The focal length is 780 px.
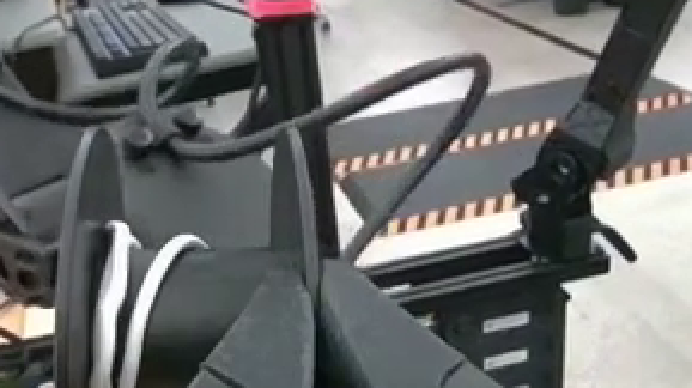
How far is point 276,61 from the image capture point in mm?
620

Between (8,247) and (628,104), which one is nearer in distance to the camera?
(8,247)

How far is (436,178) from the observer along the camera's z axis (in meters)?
2.687

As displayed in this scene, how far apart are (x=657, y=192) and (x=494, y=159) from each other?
518 millimetres

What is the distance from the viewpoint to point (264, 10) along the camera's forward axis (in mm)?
603

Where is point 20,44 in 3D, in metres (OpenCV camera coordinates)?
(-0.424, -0.195, 0.958)

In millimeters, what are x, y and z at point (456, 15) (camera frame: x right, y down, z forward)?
(627, -1049, 4650)

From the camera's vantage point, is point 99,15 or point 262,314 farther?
point 99,15

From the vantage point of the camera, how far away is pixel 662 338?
1.902m

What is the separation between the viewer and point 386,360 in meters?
0.076

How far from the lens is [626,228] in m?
2.355

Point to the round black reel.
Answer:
(185, 298)

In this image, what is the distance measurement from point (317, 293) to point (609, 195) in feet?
8.466

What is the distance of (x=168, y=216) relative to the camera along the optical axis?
269mm

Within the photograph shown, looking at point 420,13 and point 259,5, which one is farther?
point 420,13

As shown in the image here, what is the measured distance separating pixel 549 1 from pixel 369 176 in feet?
8.278

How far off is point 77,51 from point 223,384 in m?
1.137

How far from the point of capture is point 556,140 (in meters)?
0.737
